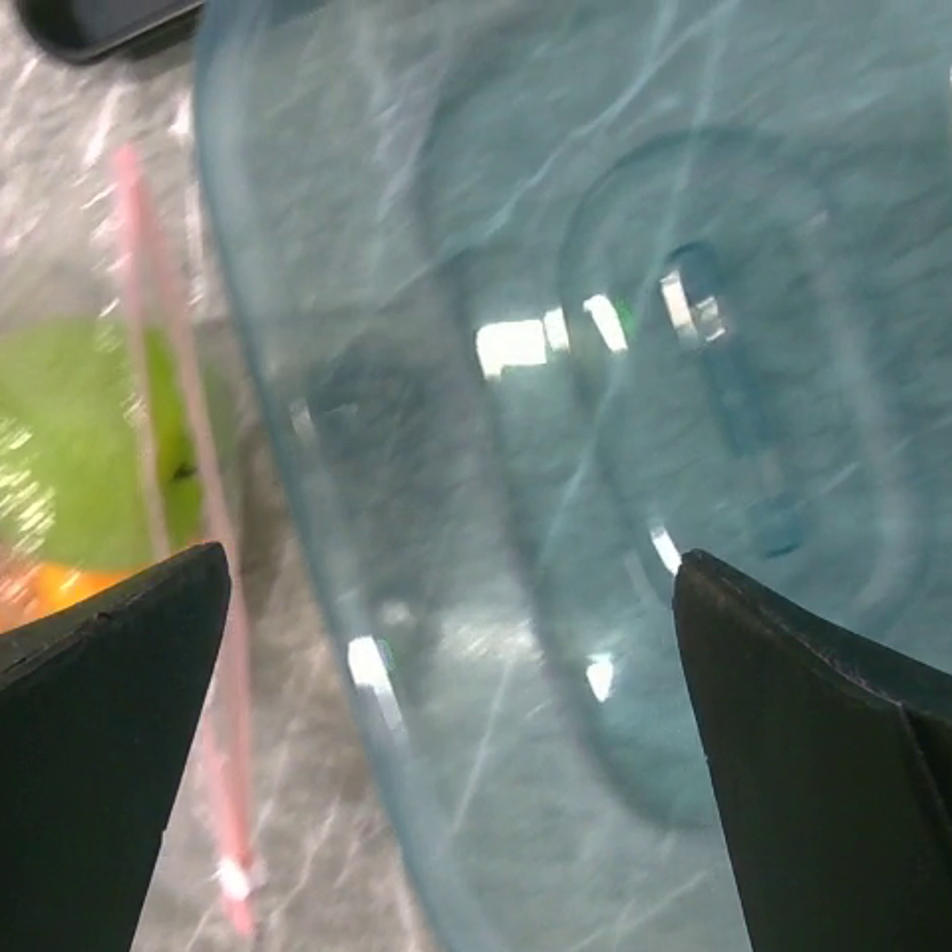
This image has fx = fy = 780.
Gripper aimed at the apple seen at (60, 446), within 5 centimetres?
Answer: no
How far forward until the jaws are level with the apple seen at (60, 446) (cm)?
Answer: Something like 6.1 centimetres.
